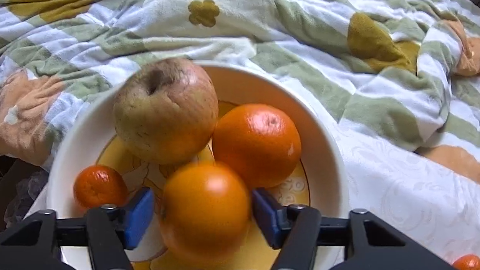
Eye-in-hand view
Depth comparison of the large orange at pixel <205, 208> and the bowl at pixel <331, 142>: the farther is the bowl.
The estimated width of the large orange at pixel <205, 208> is 0.039 m.
